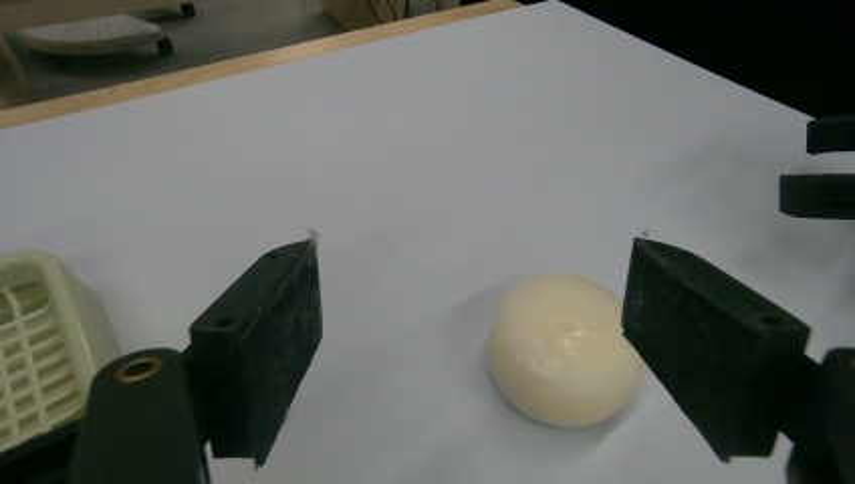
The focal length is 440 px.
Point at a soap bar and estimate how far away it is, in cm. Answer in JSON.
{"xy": [563, 349], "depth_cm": 17.9}
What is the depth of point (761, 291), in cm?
25.2
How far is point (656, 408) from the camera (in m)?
0.20
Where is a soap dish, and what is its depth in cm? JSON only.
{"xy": [35, 341], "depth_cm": 19.2}
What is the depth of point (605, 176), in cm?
31.4
